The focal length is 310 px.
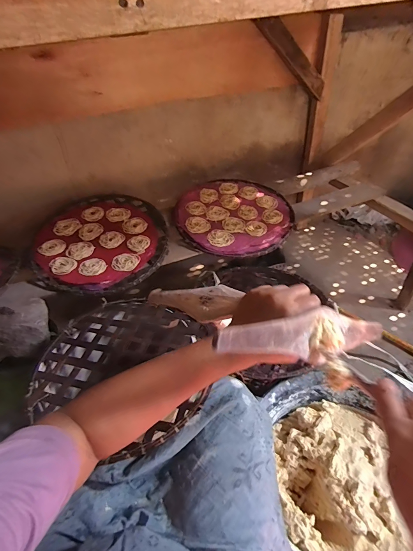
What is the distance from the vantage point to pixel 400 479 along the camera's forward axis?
229mm

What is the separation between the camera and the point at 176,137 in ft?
3.896

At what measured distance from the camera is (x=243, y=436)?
552mm

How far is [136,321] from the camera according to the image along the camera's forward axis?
0.686 meters

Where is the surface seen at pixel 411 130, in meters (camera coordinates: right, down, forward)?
(1.011, -0.715, 1.539)

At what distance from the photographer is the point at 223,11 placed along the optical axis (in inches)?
15.21

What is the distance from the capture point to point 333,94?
1331mm

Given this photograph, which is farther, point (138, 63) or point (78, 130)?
point (78, 130)

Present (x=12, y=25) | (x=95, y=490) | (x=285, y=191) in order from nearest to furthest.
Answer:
1. (x=12, y=25)
2. (x=95, y=490)
3. (x=285, y=191)

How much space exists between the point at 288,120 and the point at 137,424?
128.0 centimetres

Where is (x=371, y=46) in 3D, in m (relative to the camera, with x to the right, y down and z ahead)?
(0.646, -0.898, 1.225)

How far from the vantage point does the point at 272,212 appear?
102.3 cm

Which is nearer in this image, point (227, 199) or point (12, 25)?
point (12, 25)

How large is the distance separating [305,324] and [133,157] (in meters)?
1.035

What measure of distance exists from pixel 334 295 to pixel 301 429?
606 mm

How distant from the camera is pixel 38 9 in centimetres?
32.2

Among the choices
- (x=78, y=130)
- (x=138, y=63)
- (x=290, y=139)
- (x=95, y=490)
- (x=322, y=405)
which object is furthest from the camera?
(x=290, y=139)

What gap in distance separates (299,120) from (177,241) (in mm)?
788

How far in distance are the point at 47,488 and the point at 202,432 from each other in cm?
32.7

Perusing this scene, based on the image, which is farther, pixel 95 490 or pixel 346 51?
pixel 346 51

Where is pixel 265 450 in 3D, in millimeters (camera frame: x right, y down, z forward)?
(107, 319, 569)

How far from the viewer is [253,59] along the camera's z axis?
104.9 cm

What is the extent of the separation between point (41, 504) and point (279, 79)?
4.296ft
